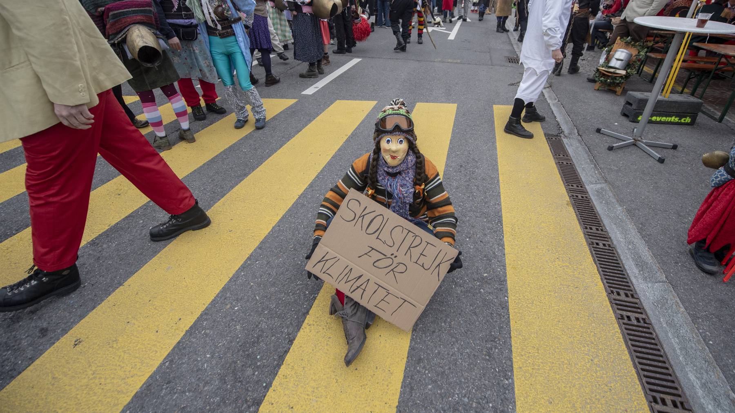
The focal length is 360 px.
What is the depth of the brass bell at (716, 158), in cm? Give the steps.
Edges: (702, 162), (728, 156)
Real size: about 19.3 cm
Size in the image = sqrt((728 - 702)^2 + (162 - 156)^2) = 27 px
Distance = focal length * real size / size in the image = 360 * 19.3 / 27 = 257.3 cm
